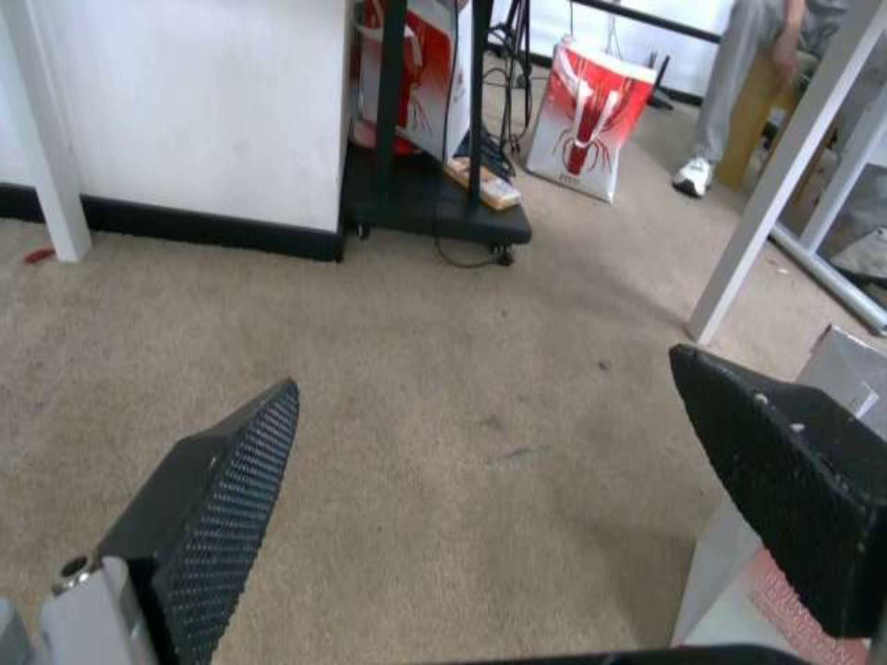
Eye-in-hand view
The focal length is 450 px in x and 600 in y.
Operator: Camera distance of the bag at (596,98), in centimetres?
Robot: approx. 131.3 centimetres
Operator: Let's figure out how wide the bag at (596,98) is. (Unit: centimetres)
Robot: approx. 27.3 centimetres
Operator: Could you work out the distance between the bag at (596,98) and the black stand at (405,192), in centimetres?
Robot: approx. 68.8 centimetres
